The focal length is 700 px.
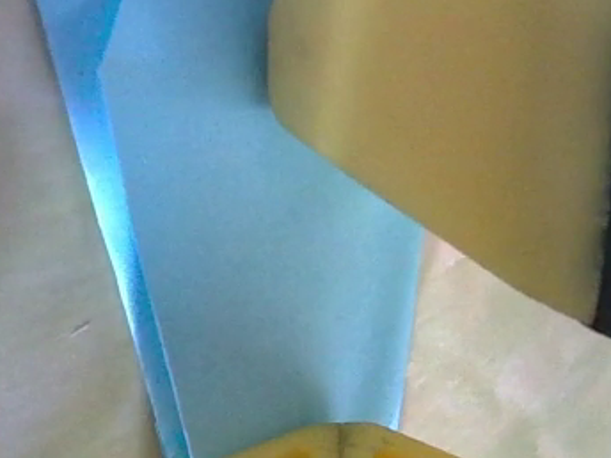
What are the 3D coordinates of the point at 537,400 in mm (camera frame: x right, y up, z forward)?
(43, -32, 129)

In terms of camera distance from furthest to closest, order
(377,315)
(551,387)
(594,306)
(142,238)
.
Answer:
(551,387), (377,315), (142,238), (594,306)

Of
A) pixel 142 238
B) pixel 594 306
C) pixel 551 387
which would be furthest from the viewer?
pixel 551 387

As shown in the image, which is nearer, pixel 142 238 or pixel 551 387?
pixel 142 238

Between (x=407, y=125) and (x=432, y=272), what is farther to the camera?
(x=432, y=272)

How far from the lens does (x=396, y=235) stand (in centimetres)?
9.6

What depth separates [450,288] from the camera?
10.7 cm

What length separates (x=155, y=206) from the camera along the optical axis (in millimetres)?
72

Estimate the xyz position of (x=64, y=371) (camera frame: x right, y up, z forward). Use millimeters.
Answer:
(-24, -14, 71)

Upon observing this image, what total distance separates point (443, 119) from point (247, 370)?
1.69 inches

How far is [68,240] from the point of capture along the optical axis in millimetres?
68

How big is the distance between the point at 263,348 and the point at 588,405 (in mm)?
88

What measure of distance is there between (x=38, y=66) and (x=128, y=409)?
0.121 feet

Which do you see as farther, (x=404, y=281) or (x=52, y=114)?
(x=404, y=281)

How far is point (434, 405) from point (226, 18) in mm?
68

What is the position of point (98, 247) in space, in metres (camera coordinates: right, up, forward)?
(-0.021, -0.002, 0.071)

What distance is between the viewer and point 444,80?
55 millimetres

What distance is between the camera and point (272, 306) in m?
0.085

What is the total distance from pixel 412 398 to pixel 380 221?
3.0cm

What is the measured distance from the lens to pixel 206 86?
0.237ft

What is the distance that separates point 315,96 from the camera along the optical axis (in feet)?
0.229

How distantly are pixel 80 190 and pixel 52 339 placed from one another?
0.049 ft

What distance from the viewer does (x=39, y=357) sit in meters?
0.069
